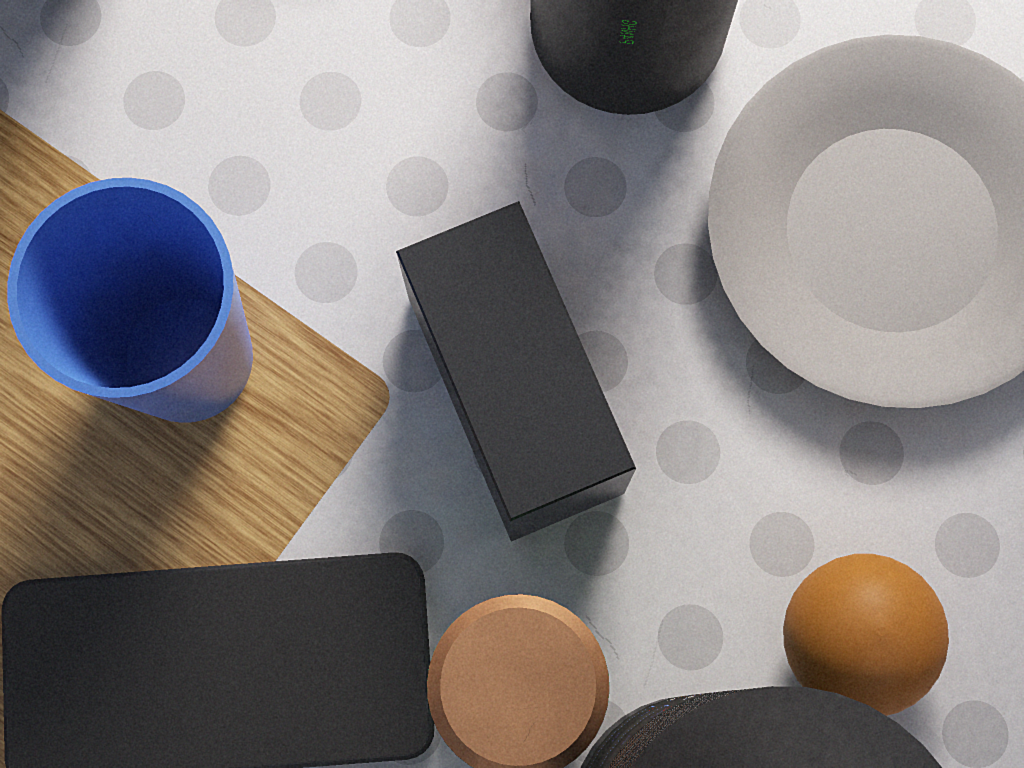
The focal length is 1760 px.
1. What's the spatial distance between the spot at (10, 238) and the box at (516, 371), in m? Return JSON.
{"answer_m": 0.216}
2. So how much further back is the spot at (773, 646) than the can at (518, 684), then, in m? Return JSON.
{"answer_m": 0.134}
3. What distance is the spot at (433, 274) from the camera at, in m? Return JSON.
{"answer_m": 0.595}
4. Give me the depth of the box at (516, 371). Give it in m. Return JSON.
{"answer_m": 0.588}
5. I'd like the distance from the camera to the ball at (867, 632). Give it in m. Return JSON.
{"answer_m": 0.586}
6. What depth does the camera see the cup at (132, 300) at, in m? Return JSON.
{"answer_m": 0.643}
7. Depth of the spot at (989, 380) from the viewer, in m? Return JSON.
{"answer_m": 0.639}
